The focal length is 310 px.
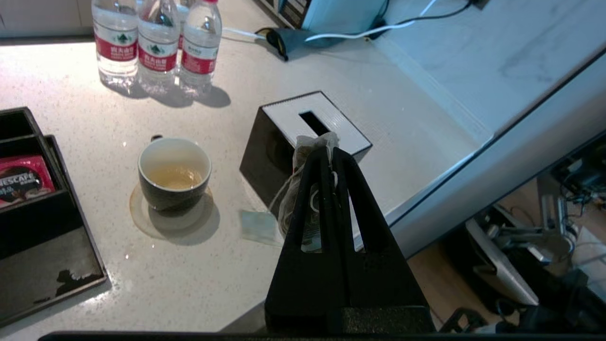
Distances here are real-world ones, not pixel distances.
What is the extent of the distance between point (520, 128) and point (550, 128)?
0.217ft

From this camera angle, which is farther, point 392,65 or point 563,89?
point 392,65

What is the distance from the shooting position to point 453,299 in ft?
4.981

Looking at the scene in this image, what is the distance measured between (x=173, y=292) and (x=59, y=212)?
6.84 inches

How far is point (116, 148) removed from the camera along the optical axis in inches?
19.47

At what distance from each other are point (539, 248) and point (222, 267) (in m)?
1.729

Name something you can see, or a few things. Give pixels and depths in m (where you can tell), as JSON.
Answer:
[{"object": "tea bag", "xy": [291, 203]}, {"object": "cup", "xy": [173, 174], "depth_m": 0.455}]

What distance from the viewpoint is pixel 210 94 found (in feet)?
2.102

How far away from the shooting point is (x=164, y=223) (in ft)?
1.485

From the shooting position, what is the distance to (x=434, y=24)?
902mm

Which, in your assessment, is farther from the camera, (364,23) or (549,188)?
(549,188)

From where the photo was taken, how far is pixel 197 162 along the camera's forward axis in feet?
1.466

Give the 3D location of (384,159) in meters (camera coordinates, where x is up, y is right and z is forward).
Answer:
(0.032, 0.189, 0.715)

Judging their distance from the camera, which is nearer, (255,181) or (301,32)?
(255,181)

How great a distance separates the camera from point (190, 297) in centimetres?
41.0

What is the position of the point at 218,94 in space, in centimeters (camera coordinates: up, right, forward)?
(16.8, -17.9, 65.0)

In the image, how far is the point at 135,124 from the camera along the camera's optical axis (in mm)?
535

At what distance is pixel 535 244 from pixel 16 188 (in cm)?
196.2
